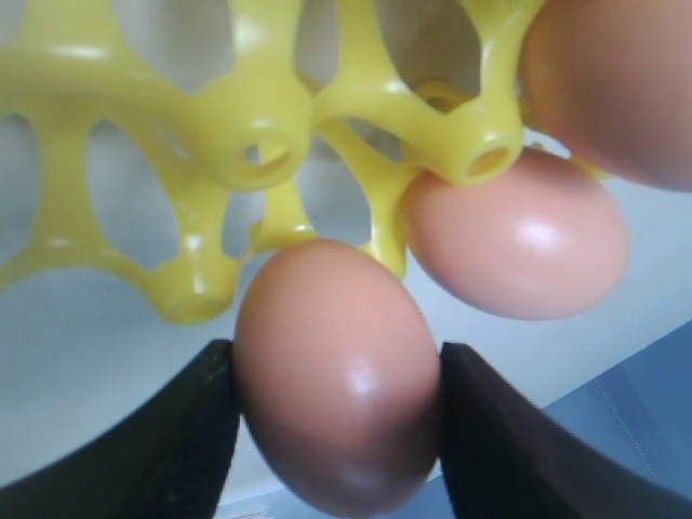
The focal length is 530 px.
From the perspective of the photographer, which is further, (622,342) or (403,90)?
(622,342)

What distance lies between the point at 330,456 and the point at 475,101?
6.9 centimetres

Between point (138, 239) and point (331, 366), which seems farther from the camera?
point (138, 239)

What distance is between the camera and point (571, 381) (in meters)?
0.629

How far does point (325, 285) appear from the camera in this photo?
0.318ft

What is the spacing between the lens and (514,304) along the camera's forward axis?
12.9cm

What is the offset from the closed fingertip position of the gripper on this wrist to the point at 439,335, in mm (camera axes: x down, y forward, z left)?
(31, 219, -61)

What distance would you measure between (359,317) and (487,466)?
3.2 cm

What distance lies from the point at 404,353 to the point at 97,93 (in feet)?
0.215

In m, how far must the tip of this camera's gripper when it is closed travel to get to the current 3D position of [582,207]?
0.067

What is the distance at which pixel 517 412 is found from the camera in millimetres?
87

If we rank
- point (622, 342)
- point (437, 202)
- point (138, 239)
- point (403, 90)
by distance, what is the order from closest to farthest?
point (403, 90) → point (437, 202) → point (138, 239) → point (622, 342)

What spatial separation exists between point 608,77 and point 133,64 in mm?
74

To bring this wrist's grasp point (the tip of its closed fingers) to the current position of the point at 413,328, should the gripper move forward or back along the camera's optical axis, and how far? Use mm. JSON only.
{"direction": "back", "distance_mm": 20}

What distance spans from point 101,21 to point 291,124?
2.9 centimetres

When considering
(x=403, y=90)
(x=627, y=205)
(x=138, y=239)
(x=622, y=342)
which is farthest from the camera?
(x=622, y=342)

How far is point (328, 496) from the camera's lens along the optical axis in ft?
0.308

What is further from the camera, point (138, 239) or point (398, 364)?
point (138, 239)

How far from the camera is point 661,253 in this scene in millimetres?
343

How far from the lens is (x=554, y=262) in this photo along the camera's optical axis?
12.2 cm

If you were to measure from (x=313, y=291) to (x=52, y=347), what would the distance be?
0.158 meters

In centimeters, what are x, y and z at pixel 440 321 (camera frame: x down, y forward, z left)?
(5.1, 32.0, -5.8)

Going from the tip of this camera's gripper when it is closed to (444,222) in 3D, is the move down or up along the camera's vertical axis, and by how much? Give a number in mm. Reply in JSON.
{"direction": "up", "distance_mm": 35}

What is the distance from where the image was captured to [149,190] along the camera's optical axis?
154 mm

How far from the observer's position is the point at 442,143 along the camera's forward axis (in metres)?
0.104

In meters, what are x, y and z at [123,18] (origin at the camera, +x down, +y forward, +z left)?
(-0.045, 0.111, 0.046)

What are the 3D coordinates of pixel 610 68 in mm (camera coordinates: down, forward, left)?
(-27, 87, -43)
